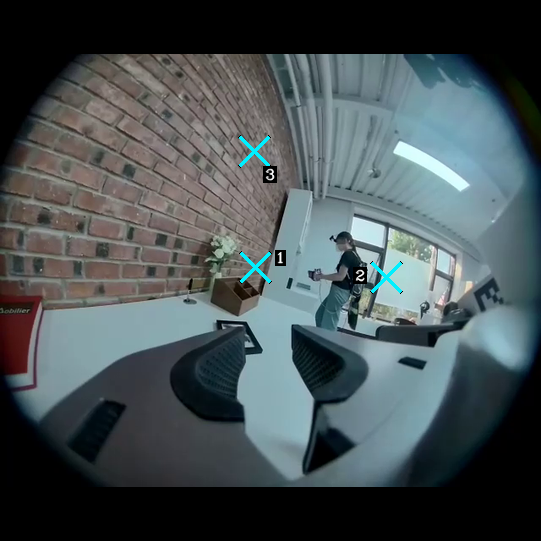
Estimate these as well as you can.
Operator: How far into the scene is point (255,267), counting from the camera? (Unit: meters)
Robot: 1.21 m
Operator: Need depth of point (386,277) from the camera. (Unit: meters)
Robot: 2.28 m
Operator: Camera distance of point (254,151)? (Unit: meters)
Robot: 0.66 m
